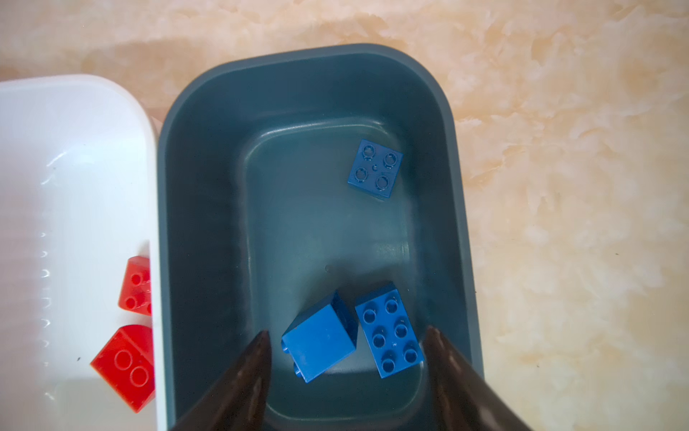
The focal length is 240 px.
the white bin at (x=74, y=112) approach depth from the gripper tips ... 11.3 cm.
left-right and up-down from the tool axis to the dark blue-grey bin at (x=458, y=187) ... Right by 5.7 cm; up by 4.0 cm.
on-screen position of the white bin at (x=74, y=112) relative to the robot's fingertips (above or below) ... Above.
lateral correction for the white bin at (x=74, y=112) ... Left.
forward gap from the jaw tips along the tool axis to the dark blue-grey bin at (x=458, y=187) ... 5.1 cm.
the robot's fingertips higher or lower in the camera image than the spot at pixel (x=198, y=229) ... Lower.
